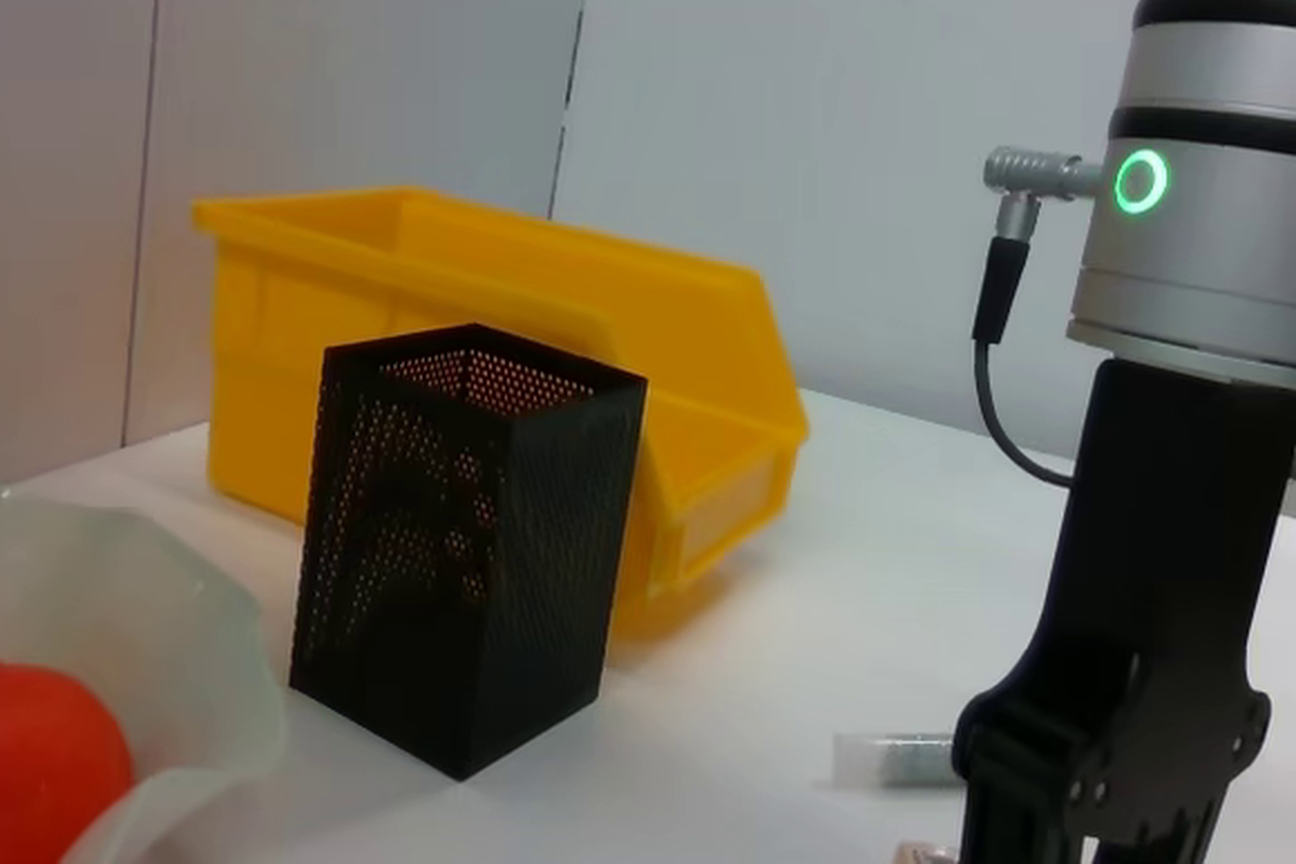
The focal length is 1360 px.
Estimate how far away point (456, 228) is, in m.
0.612
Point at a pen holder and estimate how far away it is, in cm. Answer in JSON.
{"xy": [474, 449], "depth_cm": 36.7}
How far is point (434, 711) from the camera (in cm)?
38.7
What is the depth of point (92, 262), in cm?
54.6
